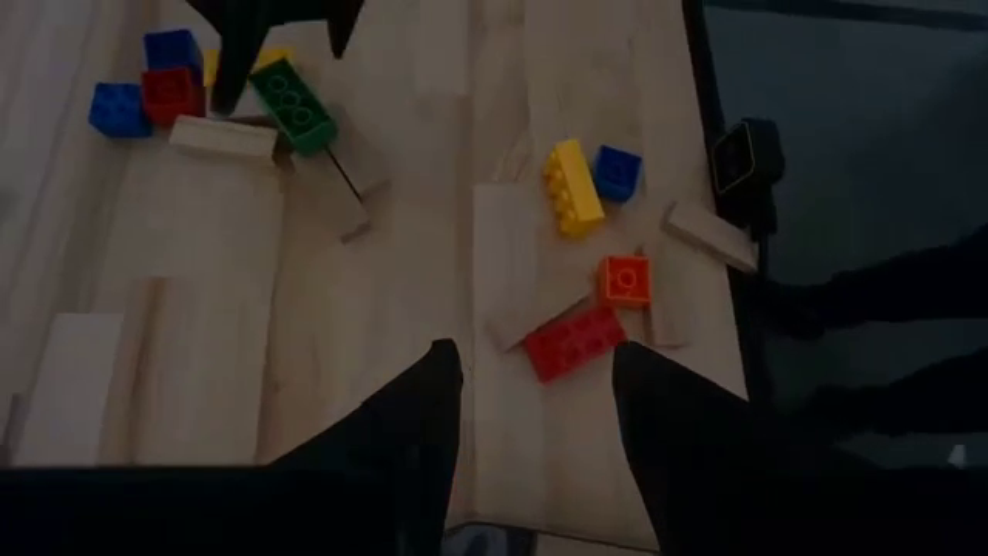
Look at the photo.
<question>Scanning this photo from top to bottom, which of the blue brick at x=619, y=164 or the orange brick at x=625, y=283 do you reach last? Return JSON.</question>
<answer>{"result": "the orange brick"}</answer>
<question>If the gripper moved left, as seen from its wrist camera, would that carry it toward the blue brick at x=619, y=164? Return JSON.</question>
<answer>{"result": "no"}</answer>
